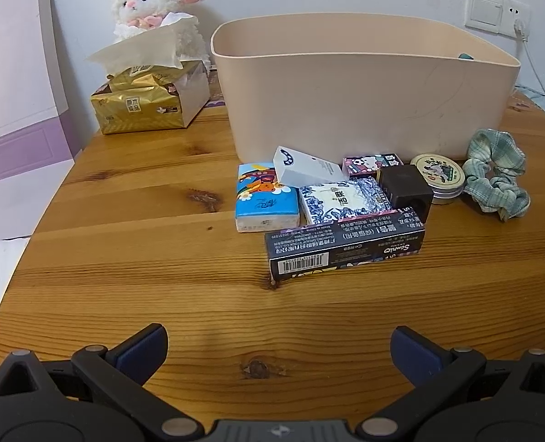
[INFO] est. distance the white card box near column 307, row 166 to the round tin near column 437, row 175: 11 centimetres.
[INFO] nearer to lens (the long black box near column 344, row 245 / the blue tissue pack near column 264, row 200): The long black box.
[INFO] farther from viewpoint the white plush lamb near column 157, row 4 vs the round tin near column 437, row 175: The white plush lamb.
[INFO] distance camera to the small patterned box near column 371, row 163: 28 centimetres.
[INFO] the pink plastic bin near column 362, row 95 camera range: 25 centimetres.
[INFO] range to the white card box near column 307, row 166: 27 centimetres.
